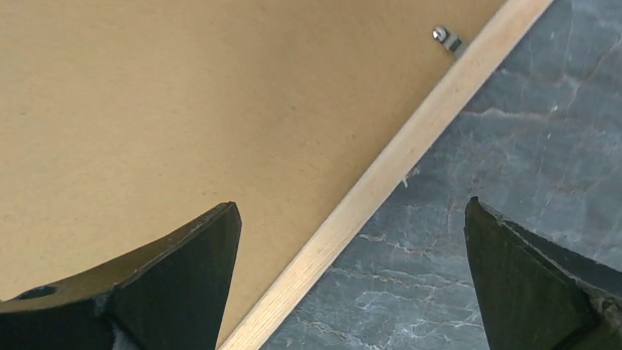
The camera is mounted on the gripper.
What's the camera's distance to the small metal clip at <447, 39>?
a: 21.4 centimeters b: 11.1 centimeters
a
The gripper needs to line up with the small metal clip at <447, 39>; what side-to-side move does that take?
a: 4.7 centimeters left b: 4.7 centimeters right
b
